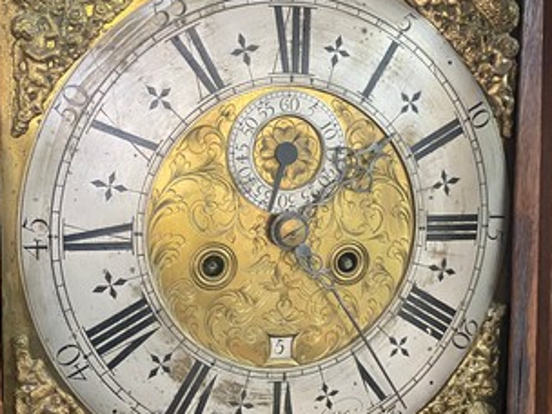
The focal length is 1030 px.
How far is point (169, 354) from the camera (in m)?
0.58
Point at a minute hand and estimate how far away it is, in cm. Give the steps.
Pixel: (335, 293)
Edges: (298, 246), (404, 405)
Apparent span = √((404 − 298)² + (405 − 246)²) = 191 px
Physical span ≈ 11.1 cm
Distance from the camera = focal length × physical span / apparent span = 1030 × 11.1 / 191 = 59.9 cm
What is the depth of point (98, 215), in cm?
57.0
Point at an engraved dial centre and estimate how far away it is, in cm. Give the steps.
Pixel: (258, 244)
Edges: (236, 360), (316, 91)
Apparent span = √((316 − 236)² + (360 − 91)²) = 281 px
Physical span ≈ 16.2 cm
Distance from the camera = focal length × physical span / apparent span = 1030 × 16.2 / 281 = 59.4 cm
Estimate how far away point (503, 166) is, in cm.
62.9
